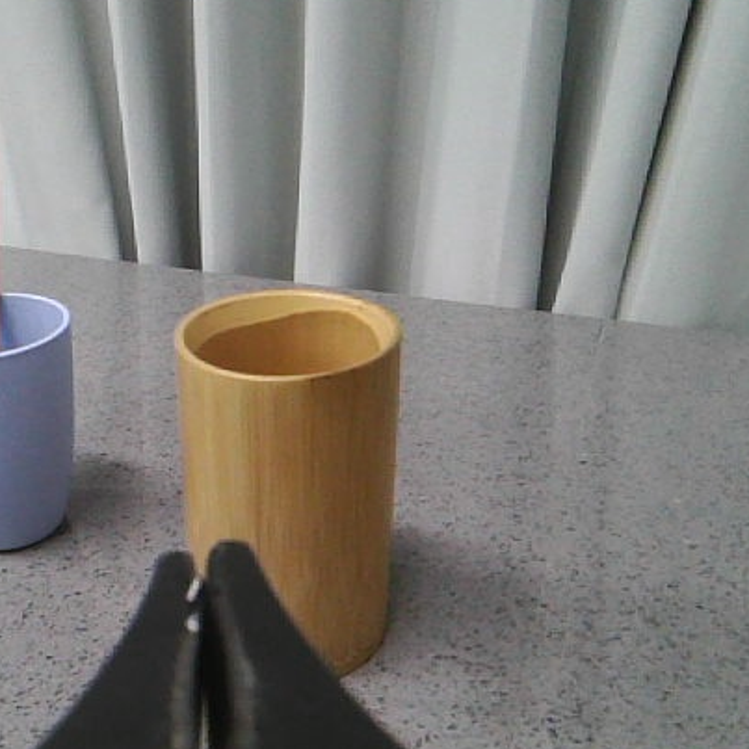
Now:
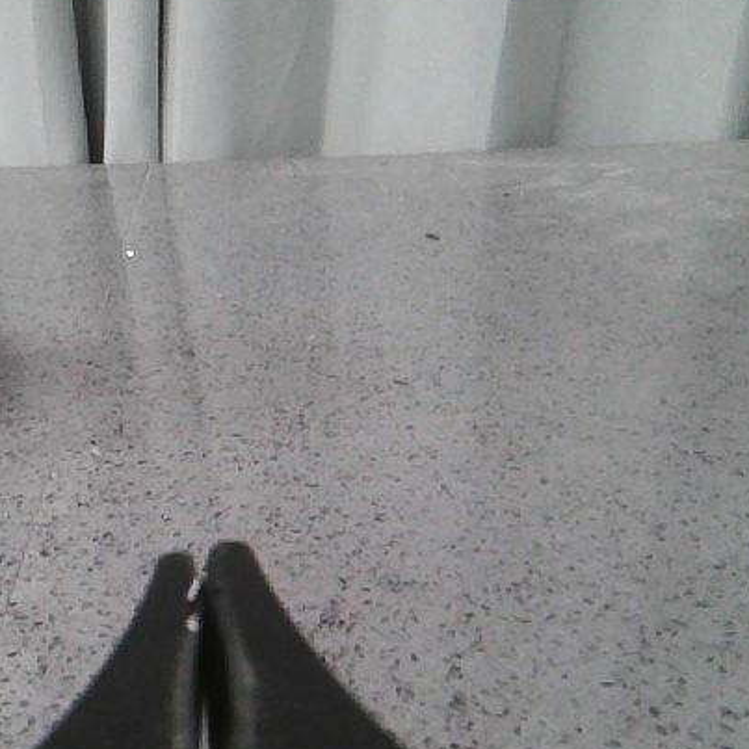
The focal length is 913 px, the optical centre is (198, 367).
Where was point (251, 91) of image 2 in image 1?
[738, 264]
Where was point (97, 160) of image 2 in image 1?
[545, 306]
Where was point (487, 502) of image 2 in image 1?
out of view
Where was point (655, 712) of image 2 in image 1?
out of view
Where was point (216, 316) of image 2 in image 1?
[683, 573]
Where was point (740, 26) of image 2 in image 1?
out of view
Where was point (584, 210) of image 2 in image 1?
out of view
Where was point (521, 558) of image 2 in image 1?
out of view
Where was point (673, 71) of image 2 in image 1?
out of view
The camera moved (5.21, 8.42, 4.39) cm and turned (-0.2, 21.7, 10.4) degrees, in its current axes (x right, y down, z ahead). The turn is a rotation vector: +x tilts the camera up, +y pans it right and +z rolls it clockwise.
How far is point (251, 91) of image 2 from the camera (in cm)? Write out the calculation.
Same point in image 1: (738, 264)
Lens distortion: small
Without the rotation = (738, 264) rotated by (0.2, -21.7, -10.4) degrees = (320, 219)
Parallax in y = 219 − 91 = 128 px
Pixels from centre = 219 − 367 = -148 px
Depth = (focal length × move down − pixels from centre × move ahead) ÷ parallax = (913 × 8.42 − (-148) × 4.39) ÷ 128 = (7687.46 − (-649.72)) ÷ 128 = 8337.18 ÷ 128 = 65.1 cm
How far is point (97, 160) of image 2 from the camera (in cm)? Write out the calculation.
Same point in image 1: (545, 306)
Lens distortion: small
Without the rotation = (545, 306) rotated by (0.2, -21.7, -10.4) degrees = (170, 279)
Parallax in y = 279 − 160 = 119 px
Pixels from centre = 279 − 367 = -88 px
Depth = (focal length × move down − pixels from centre × move ahead) ÷ parallax = (913 × 8.42 − (-88) × 4.39) ÷ 119 = (7687.46 − (-386.32)) ÷ 119 = 8073.78 ÷ 119 = 67.8 cm
